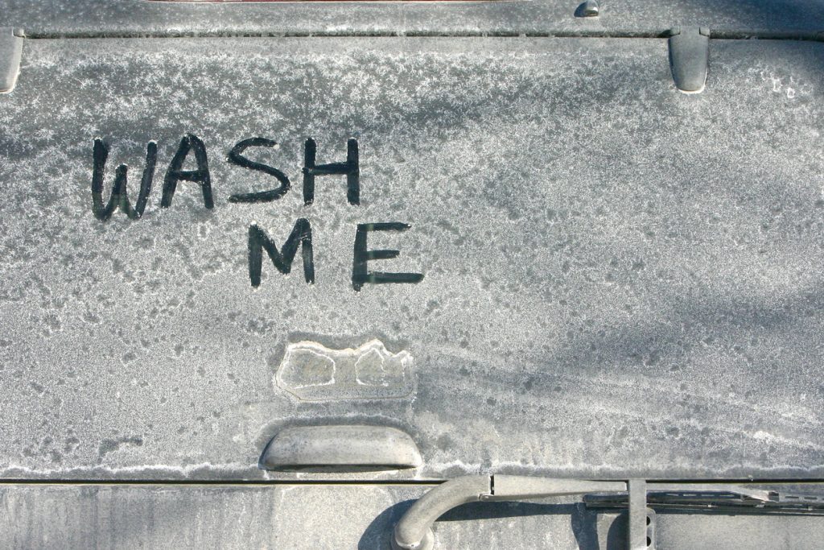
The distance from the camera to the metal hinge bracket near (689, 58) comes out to 1.38 meters.
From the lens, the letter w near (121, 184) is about 1.34 meters away.
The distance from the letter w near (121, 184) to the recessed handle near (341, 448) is 0.38 meters.
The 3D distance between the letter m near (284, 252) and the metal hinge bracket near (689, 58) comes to 0.50 meters.
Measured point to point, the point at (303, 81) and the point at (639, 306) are 0.44 meters apart.
